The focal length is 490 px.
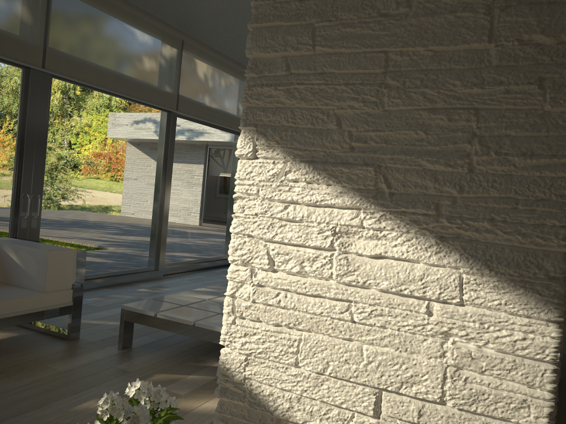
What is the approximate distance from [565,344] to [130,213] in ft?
15.3

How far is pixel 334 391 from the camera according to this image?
103 cm

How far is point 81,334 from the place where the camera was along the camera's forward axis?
3.61 meters

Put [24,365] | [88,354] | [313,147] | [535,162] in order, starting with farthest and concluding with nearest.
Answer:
[88,354] > [24,365] > [313,147] > [535,162]

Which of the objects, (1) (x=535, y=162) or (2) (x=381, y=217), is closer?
(1) (x=535, y=162)

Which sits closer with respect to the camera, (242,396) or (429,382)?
(429,382)

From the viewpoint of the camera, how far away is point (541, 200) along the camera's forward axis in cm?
88

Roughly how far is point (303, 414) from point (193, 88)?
18.8 ft

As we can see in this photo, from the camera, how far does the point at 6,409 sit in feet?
7.73

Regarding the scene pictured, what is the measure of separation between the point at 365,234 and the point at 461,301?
224mm

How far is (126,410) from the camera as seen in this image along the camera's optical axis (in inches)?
50.4

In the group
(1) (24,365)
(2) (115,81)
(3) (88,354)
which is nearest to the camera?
(1) (24,365)

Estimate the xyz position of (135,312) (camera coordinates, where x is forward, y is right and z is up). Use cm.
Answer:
(329, -99, -72)

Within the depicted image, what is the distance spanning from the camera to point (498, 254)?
903 mm

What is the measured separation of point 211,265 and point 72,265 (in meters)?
3.90

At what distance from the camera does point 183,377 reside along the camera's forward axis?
9.67 ft

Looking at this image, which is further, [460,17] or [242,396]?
[242,396]

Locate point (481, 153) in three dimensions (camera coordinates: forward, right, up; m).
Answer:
(0.91, 0.37, 0.10)

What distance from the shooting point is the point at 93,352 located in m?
3.25

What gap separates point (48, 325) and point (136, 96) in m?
2.76

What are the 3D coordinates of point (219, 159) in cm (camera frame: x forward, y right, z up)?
(726, -95, 69)

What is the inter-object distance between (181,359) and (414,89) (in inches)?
110

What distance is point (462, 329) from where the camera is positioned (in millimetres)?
923
